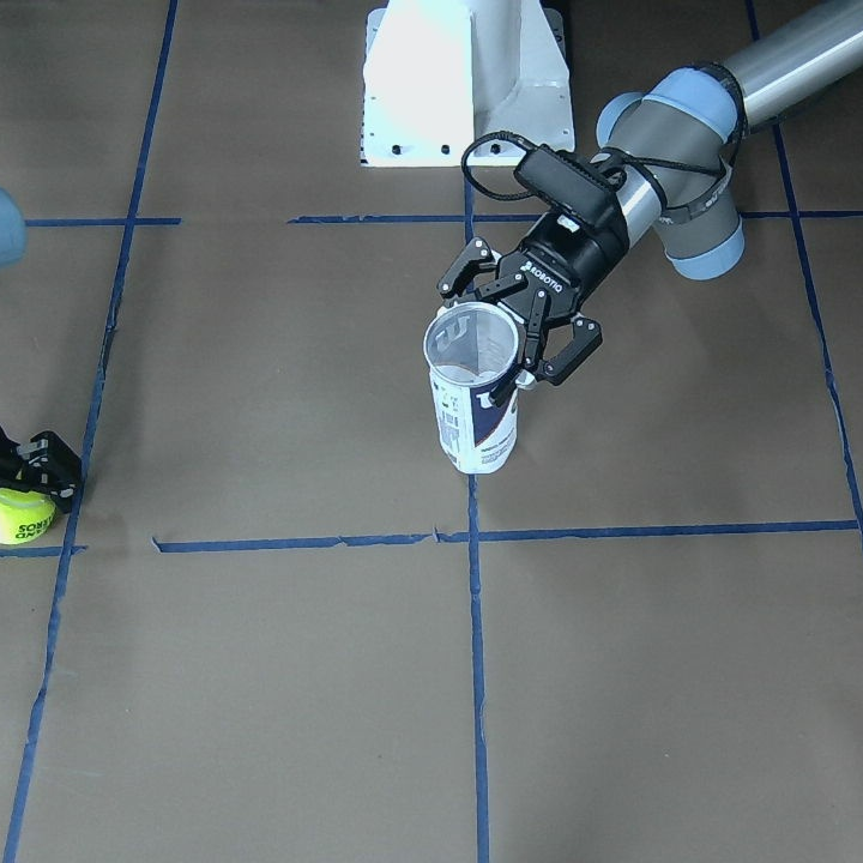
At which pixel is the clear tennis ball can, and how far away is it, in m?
(470, 345), 0.741 m
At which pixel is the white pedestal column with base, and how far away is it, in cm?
(441, 77), 100.4 cm
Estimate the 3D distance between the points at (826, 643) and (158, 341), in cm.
77.0
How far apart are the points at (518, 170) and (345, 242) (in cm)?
39.3
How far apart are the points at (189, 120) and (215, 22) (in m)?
0.182
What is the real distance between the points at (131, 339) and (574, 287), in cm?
52.6
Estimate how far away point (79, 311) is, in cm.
92.1
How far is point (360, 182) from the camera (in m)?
1.012
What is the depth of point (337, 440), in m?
0.876
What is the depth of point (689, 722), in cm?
77.1
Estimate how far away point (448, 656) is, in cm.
78.7
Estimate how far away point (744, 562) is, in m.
0.838
